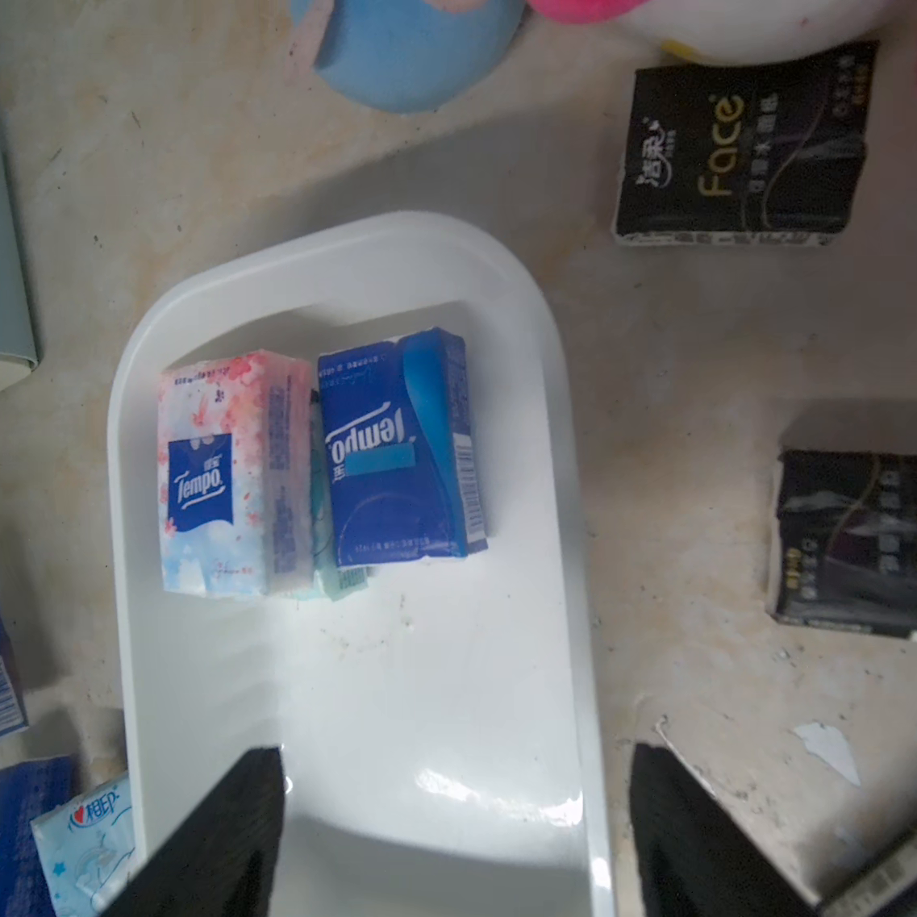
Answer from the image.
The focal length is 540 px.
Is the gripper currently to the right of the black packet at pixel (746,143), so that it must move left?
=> Nope.
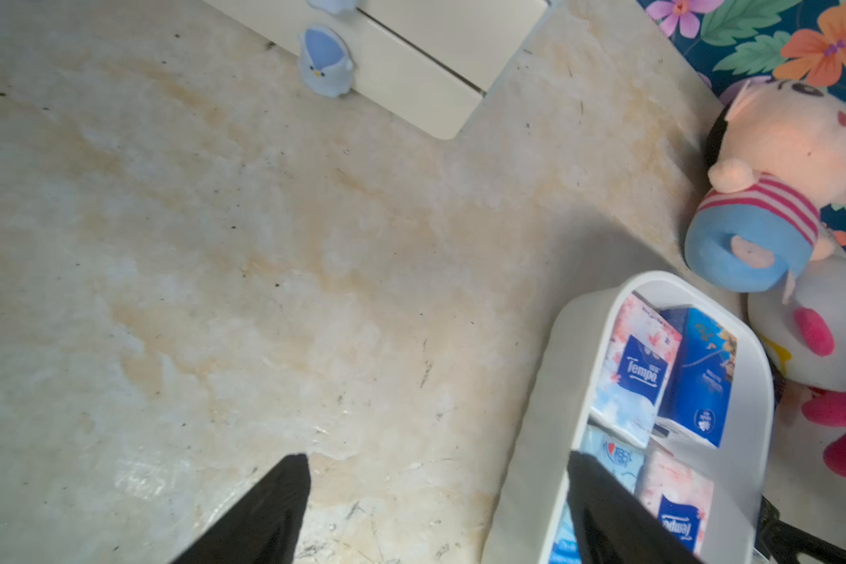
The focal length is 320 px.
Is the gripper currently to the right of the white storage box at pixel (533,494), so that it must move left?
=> Nope.
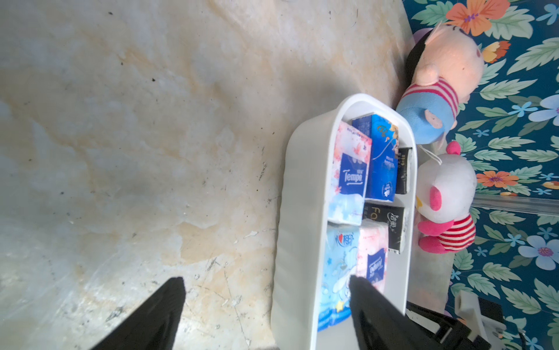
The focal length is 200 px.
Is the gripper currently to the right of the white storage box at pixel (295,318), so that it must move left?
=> Nope.
